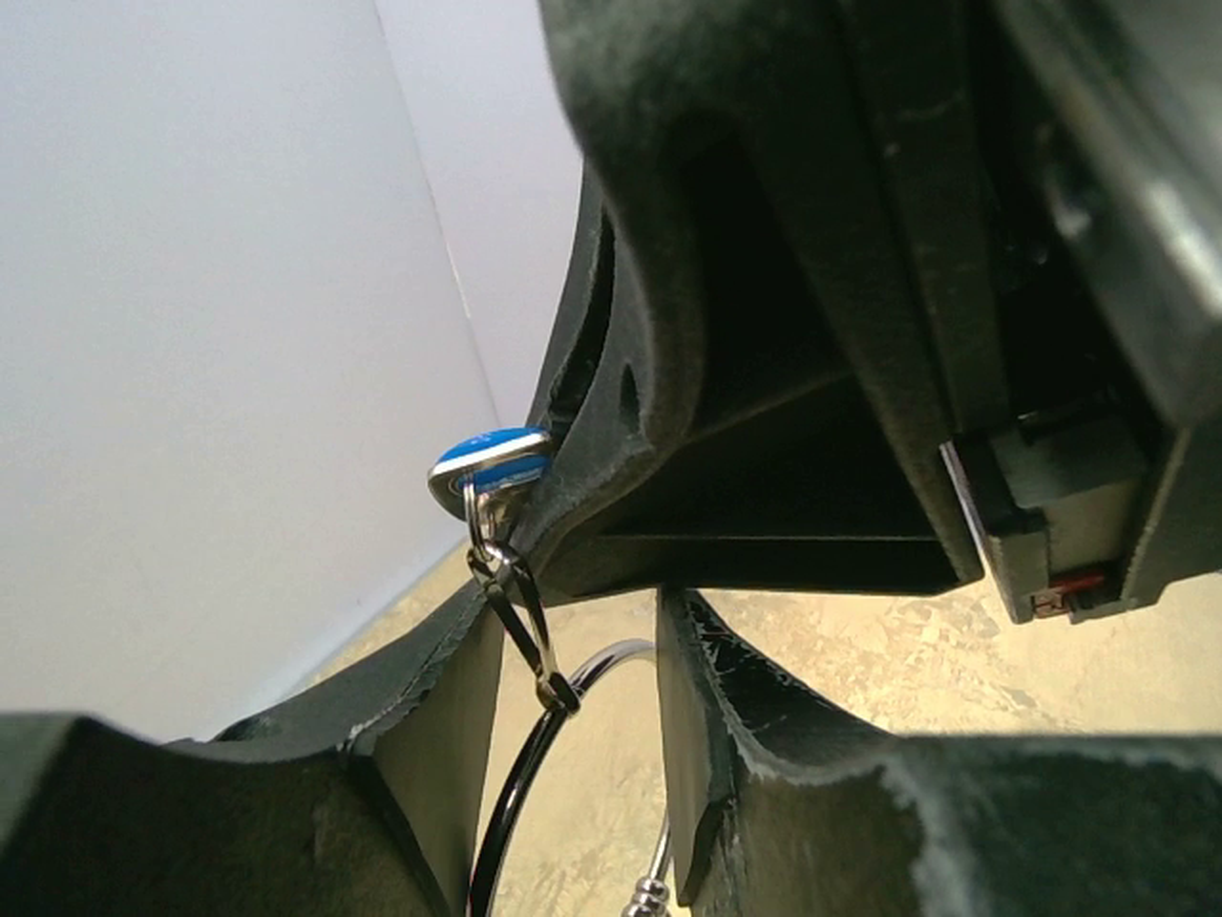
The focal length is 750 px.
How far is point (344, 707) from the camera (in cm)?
8.1
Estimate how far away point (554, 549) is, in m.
0.120
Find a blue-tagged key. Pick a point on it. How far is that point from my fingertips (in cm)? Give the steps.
Where the fingertips would meet: at (579, 590), depth ≈ 14.8 cm
Blue-tagged key: at (503, 459), depth ≈ 12.0 cm
Forward = object depth - fingertip depth = 12.0 - 14.8 = -2.8 cm
Right of the fingertips ≈ -1.1 cm
Down from the fingertips ≈ -2.6 cm
Straight-line distance = √(forward² + right² + down²) = √((-2.8)² + (-1.1)² + (-2.6)²) = 4.0 cm
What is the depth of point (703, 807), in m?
0.072
